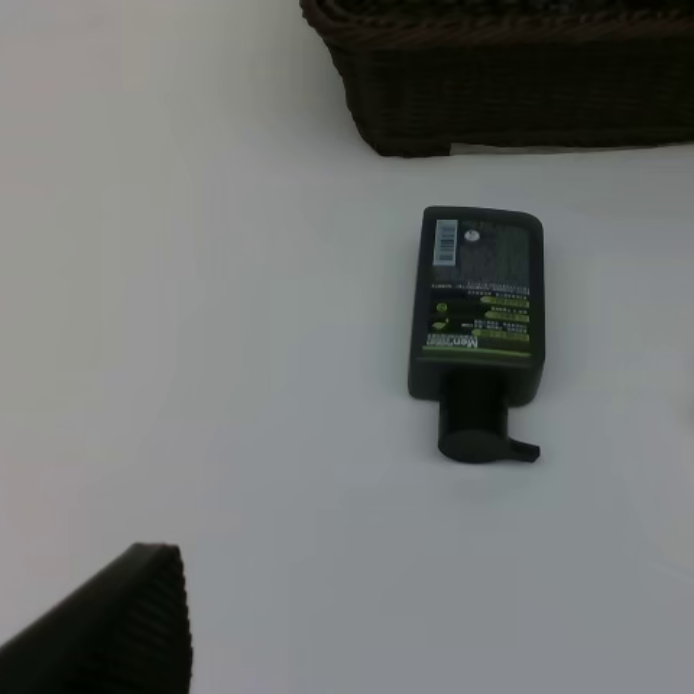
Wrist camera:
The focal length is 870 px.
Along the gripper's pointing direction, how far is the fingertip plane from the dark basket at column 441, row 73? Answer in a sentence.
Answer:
The approach-axis offset between the TCP and the dark basket is 388 mm.
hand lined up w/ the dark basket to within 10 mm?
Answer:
no
